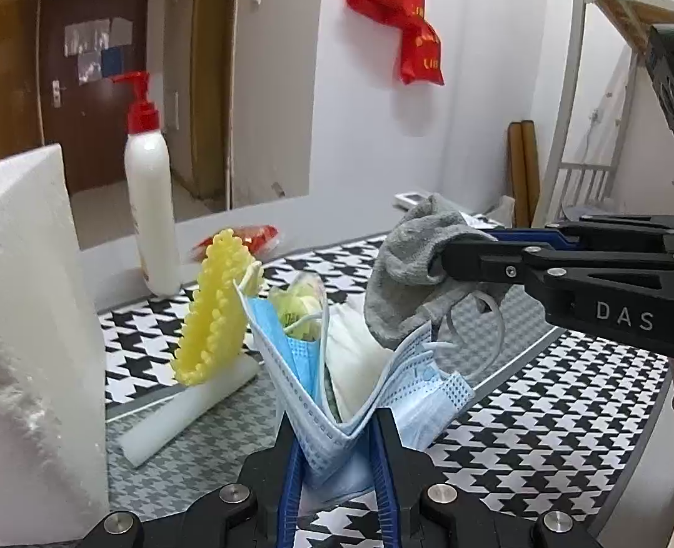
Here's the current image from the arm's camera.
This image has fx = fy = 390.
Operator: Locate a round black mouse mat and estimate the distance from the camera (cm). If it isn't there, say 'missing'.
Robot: missing
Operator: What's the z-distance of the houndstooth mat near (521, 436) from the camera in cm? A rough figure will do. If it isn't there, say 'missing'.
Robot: 22
